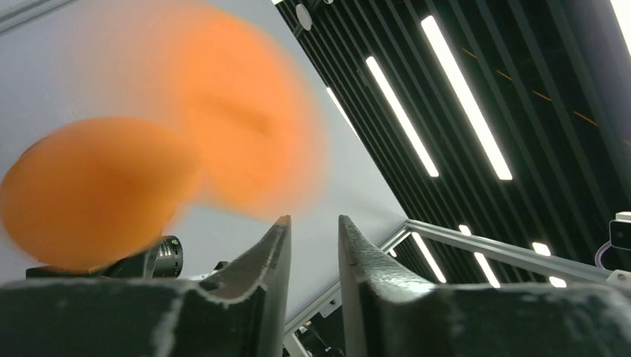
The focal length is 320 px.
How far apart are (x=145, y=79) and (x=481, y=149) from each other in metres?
2.045

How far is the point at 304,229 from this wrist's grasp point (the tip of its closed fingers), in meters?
0.817

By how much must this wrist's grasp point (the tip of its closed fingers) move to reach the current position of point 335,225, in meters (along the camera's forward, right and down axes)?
(0.834, 0.046, 0.122)

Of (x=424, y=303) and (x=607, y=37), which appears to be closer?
(x=424, y=303)

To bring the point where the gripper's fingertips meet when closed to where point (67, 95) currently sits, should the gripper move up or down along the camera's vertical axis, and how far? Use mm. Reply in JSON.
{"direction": "up", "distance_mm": 222}

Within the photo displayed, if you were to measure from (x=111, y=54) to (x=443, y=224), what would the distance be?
291.2cm

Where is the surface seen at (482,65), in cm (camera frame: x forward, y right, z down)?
(176.4, 89.5, -63.3)

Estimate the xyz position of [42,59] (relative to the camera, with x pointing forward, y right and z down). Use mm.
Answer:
(754, -658, -284)

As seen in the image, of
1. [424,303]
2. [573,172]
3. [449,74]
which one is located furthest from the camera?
[449,74]

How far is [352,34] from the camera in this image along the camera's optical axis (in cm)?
263.9

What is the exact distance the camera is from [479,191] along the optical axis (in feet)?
7.911

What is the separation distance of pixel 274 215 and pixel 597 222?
1869 millimetres

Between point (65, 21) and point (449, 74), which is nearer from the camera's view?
point (65, 21)

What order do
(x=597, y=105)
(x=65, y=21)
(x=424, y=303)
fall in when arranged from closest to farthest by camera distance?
1. (x=424, y=303)
2. (x=65, y=21)
3. (x=597, y=105)

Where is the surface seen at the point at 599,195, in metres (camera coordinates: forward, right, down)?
(1.625, 1.424, 0.080)

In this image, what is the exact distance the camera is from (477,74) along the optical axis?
1860mm

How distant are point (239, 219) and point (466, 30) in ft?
5.280

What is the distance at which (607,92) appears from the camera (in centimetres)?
135.3

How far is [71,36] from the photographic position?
0.769 meters

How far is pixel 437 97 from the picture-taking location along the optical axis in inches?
87.99

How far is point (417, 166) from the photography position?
291.5cm

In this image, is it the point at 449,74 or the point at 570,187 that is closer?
the point at 570,187

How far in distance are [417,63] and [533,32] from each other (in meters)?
0.851

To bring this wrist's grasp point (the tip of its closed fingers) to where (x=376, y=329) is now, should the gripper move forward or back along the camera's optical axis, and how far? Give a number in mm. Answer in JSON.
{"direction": "back", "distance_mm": 96}

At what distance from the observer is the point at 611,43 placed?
1.273 m

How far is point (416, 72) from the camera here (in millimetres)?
2279

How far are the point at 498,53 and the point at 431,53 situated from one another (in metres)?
0.467
